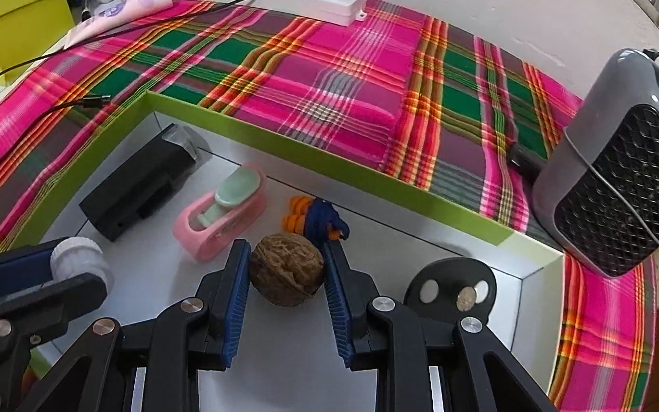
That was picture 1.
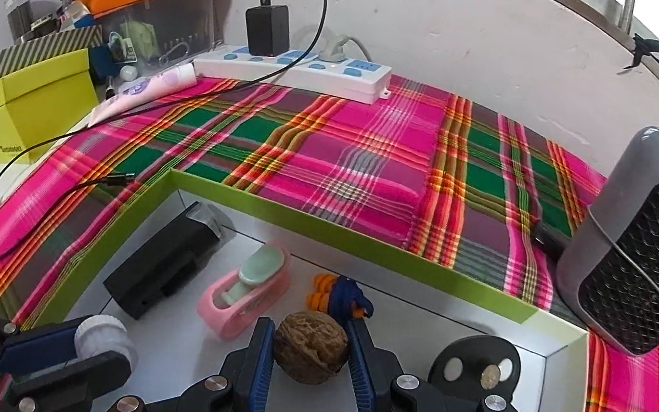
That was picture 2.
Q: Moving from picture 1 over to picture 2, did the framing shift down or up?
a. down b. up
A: b. up
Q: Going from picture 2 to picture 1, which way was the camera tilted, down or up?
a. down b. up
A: a. down
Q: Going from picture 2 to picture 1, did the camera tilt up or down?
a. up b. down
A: b. down
